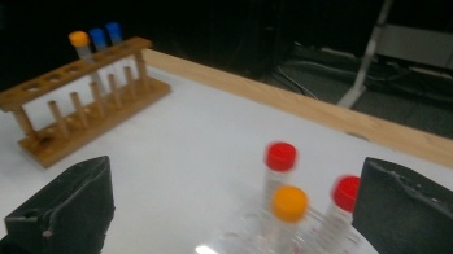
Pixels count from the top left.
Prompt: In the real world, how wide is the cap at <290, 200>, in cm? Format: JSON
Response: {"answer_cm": 1.9}

